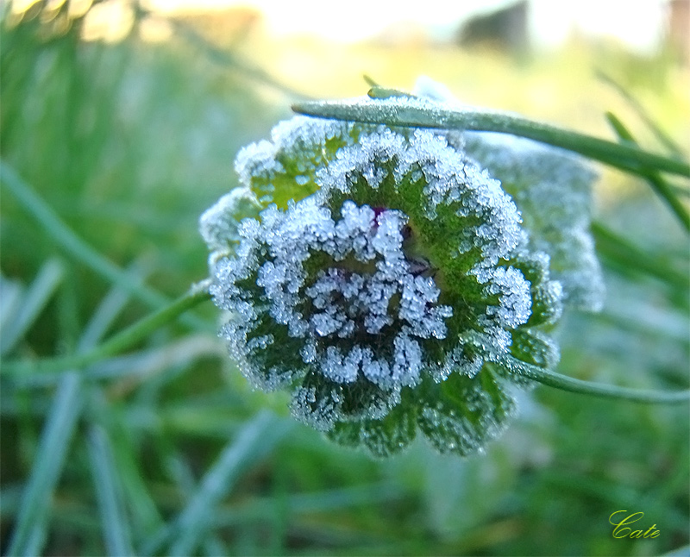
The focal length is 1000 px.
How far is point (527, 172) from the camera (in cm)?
10.0
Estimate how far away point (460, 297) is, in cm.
7.5
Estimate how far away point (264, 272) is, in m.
0.073
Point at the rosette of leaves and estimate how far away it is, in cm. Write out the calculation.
Location: (379, 284)
Opposite edges: (237, 165), (514, 403)
Span in pixels = sqrt((514 - 237)^2 + (403 - 165)^2) = 365 px
True span: about 2.7 cm
Distance from the camera = focal length * true span / span in pixels = 1000 * 2.7 / 365 = 7.4 cm
